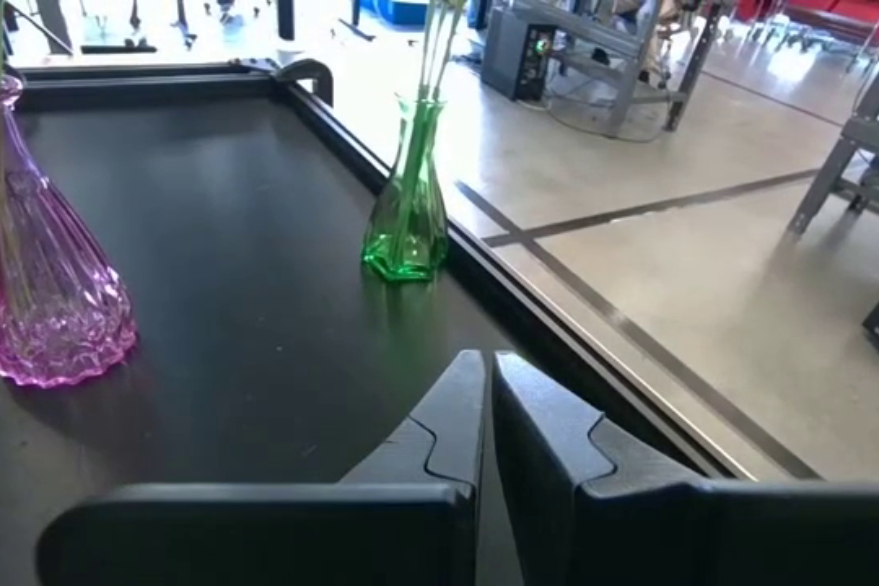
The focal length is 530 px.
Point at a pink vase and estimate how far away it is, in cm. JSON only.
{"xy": [51, 308], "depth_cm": 23.9}
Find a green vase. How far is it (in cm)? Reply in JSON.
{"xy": [406, 238], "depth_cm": 37.0}
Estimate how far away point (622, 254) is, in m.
2.09
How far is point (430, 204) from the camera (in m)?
0.36
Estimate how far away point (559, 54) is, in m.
3.33
